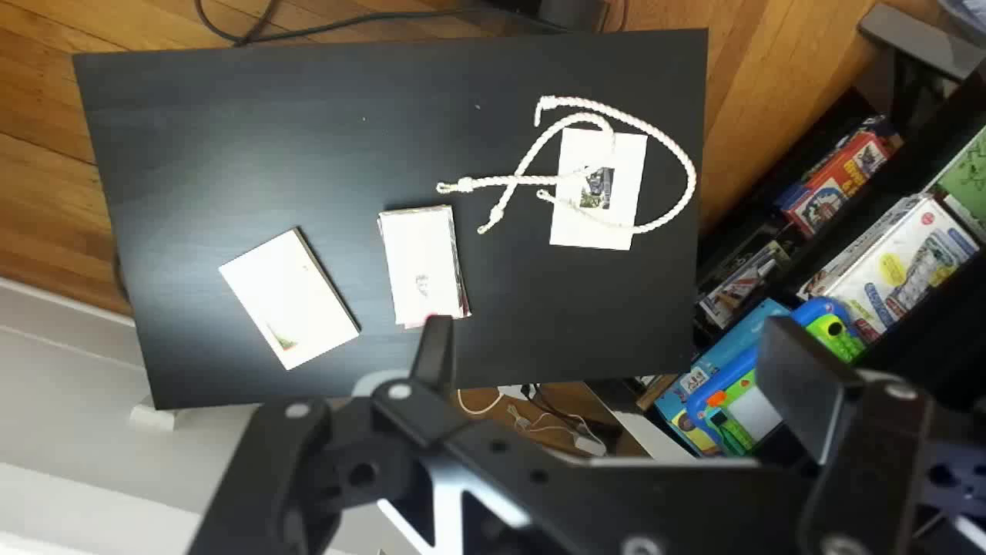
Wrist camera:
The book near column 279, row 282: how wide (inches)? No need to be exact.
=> roughly 6 inches
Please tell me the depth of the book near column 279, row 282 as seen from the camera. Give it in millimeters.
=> roughly 885 millimeters
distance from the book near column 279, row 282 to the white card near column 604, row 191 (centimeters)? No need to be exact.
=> roughly 53 centimeters
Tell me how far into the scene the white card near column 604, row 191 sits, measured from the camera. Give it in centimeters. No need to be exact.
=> roughly 88 centimeters
